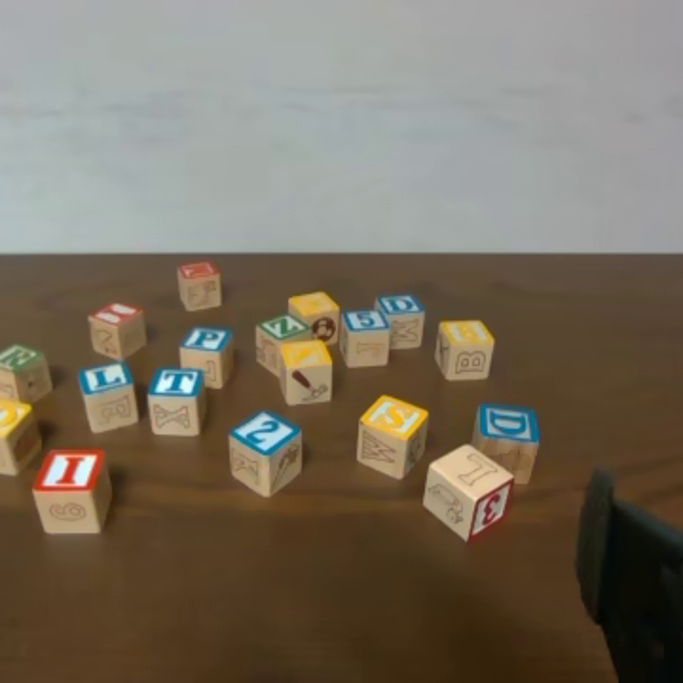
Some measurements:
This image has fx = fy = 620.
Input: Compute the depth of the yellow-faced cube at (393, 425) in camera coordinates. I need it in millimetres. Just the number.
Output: 341
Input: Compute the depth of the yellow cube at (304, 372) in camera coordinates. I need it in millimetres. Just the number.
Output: 399
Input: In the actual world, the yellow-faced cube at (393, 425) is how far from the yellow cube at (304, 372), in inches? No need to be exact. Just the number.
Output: 3
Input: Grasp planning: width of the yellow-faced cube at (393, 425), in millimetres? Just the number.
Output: 38
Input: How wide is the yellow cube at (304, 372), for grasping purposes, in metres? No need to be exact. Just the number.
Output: 0.03
